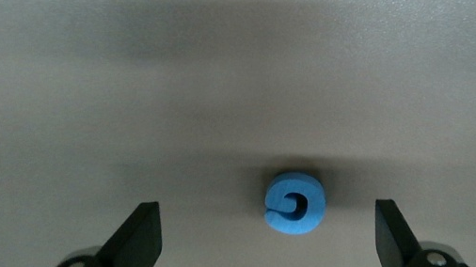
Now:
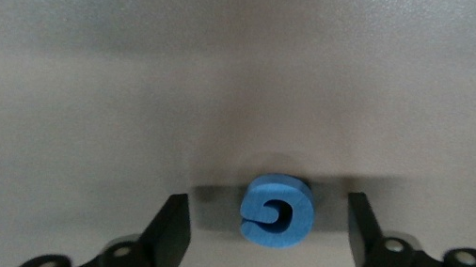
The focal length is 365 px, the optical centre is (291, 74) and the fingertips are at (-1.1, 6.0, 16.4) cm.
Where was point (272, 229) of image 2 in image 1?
[291, 217]
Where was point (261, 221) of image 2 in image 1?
[282, 210]
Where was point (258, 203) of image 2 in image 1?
[280, 196]
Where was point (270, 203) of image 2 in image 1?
[289, 195]
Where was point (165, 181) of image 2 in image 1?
[183, 168]
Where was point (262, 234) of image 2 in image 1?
[283, 221]
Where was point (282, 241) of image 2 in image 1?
[299, 227]
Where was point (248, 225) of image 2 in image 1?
[271, 214]
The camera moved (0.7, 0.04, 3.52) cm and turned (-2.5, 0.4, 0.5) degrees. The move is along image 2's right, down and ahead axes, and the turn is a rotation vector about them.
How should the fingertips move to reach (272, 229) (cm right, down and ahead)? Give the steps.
Match in image 1: (291, 217)
Lens distortion: small
Corrected for the turn = (291, 217) rotated by (2.5, -0.4, -0.5) degrees = (290, 199)
Parallax in y = 199 − 229 = -30 px
Pixels from centre = 199 − 74 = 125 px
Depth = (focal length × move down − pixels from centre × move ahead) ÷ parallax = (365 × 0.04 − 125 × 3.52) ÷ (-30) = (14.6 − 440) ÷ (-30) = -425.4 ÷ (-30) = 14.2 cm
Right of the camera = (x − centre x) × depth ÷ focal length = (272 − 291) × 14.2 ÷ 365 = -0.7 cm
Down from the camera = (y − centre y) × depth ÷ focal length = (229 − 74) × 14.2 ÷ 365 = 6.0 cm
From the fingertips = (right, down, depth) − fingertips = (-0.7, 6.0, 14.2) − (-1.1, 6.0, 16.4) = (0.4, 0.0, -2.2) cm
Would the fingertips close on that exact spot? yes
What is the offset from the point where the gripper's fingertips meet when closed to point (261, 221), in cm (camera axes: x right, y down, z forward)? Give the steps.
Match in image 1: (282, 210)
Lens distortion: small
Corrected for the turn = (282, 210) rotated by (2.5, -0.4, -0.5) degrees = (281, 192)
Parallax in y = 192 − 221 = -29 px
Pixels from centre = 192 − 74 = 118 px
Depth = (focal length × move down − pixels from centre × move ahead) ÷ parallax = (365 × 0.04 − 118 × 3.52) ÷ (-29) = (14.6 − 415.36) ÷ (-29) = -400.76 ÷ (-29) = 13.8 cm
Right of the camera = (x − centre x) × depth ÷ focal length = (261 − 291) × 13.8 ÷ 365 = -1.1 cm
Down from the camera = (y − centre y) × depth ÷ focal length = (221 − 74) × 13.8 ÷ 365 = 5.6 cm
From the fingertips = (right, down, depth) − fingertips = (-1.1, 5.6, 13.8) − (-1.1, 6.0, 16.4) = (0.0, -0.4, -2.6) cm
Would the fingertips close on that exact spot? maybe
